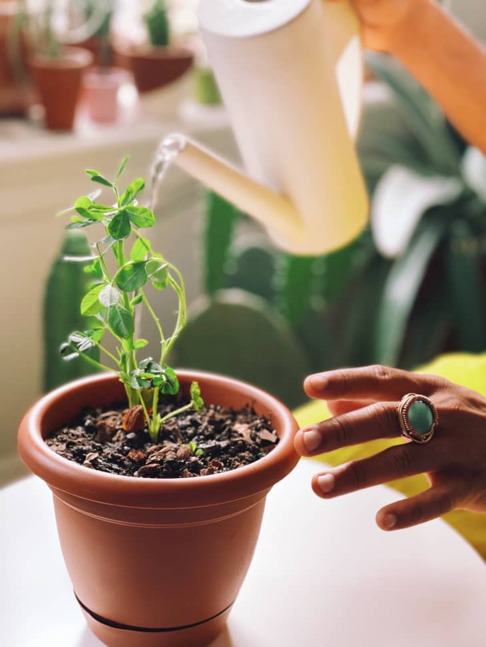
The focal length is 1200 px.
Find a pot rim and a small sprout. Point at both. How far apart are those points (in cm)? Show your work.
Pot rim: at (158, 487), depth: about 59.1 cm
Small sprout: at (126, 298), depth: about 64.1 cm
Gap in the image plane: about 9.6 cm
Depth gap = 64.1 - 59.1 = 5.0 cm
Distance = sqrt(gap in the image plane^2 + depth gap^2) = sqrt(9.6^2 + 5.0^2) = 10.8 cm
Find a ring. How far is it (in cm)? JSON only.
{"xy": [417, 417], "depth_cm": 64.2}
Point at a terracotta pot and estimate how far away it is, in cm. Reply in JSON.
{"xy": [60, 84], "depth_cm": 129.1}
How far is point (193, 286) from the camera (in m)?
1.600
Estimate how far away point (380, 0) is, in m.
0.829
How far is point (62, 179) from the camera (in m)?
1.312
